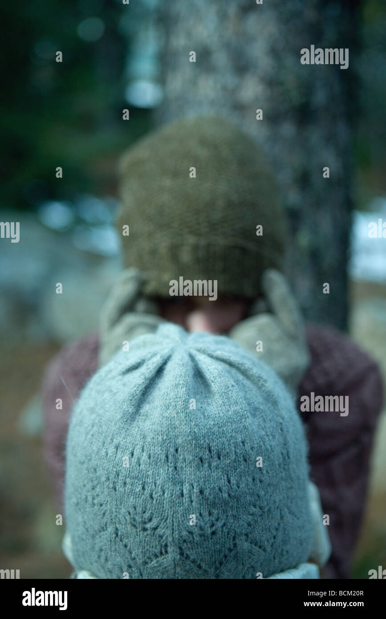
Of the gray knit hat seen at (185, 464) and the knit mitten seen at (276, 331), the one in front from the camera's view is the gray knit hat.
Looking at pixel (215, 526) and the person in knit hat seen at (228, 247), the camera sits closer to pixel (215, 526).
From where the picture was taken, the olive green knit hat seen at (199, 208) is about 106.1 centimeters away.
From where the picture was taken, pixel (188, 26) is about 134.8 centimeters away.
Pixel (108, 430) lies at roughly 78.6 centimeters from the camera.
